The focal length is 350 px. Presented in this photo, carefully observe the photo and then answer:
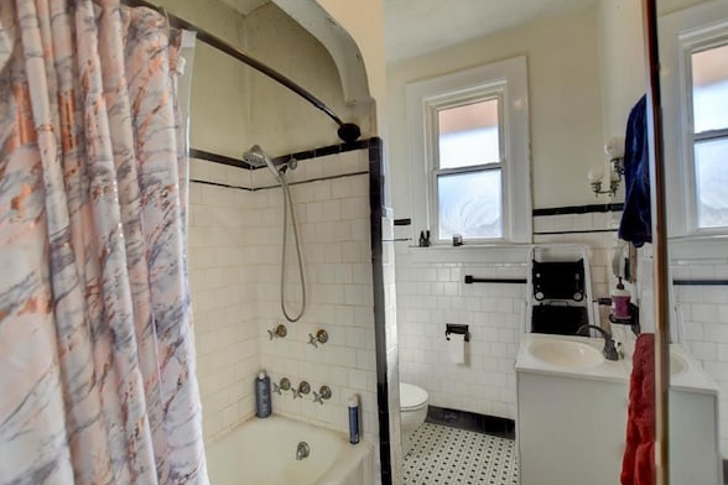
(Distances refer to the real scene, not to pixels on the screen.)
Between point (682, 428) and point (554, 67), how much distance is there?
2.34 m

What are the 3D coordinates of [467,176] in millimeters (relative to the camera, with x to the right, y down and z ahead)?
(784, -502, 2671)

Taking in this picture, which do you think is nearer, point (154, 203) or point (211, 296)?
point (154, 203)

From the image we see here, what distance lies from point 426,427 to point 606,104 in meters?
2.48

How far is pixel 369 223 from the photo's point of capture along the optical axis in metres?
1.64

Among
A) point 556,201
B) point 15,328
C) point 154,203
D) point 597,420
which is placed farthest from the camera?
point 556,201

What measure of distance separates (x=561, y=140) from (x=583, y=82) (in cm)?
37

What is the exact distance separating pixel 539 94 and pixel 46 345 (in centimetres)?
276

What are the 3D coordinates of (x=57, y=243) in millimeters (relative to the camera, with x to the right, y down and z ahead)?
(-524, 1, 581)

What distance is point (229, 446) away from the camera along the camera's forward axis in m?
1.68

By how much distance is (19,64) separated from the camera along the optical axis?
58 centimetres

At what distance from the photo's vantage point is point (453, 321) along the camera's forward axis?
8.55 ft

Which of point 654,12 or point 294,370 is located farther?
point 294,370

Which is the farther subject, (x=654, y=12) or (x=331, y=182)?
(x=331, y=182)

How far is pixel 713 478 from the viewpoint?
63 centimetres

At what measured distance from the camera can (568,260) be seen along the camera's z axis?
89.3 inches

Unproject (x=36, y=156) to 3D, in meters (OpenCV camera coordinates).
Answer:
(-0.56, -0.15, 0.59)

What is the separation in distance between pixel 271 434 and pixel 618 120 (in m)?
2.38

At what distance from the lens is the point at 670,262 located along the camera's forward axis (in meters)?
0.74

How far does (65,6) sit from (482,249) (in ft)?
7.85

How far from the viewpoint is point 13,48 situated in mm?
576

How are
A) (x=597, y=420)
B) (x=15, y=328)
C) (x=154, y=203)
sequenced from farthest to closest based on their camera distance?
(x=597, y=420)
(x=154, y=203)
(x=15, y=328)

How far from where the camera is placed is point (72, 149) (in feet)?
2.03
